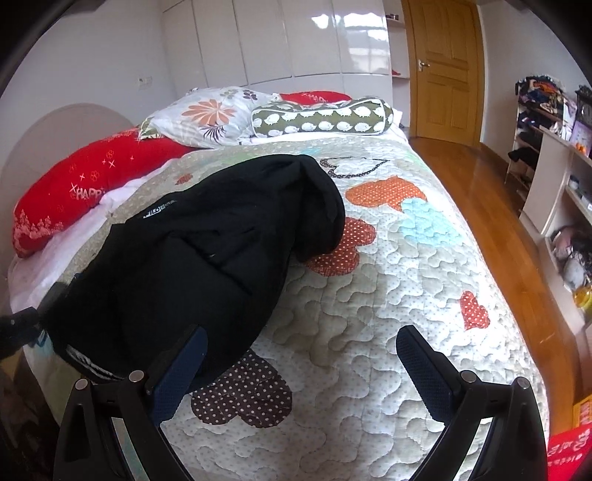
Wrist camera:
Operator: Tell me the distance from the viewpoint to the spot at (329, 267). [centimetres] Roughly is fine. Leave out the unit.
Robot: 22
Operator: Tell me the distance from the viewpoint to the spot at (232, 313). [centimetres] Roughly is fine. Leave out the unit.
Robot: 18
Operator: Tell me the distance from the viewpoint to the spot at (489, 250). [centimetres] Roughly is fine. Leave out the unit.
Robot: 85
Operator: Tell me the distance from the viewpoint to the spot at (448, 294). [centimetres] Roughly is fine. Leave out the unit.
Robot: 18
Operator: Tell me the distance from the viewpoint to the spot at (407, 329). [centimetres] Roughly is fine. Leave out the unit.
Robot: 10
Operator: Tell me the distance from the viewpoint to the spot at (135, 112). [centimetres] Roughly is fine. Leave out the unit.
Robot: 128
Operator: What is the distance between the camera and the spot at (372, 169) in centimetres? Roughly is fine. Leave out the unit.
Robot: 35
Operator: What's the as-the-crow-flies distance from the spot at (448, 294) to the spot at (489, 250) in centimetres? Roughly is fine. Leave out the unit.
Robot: 108
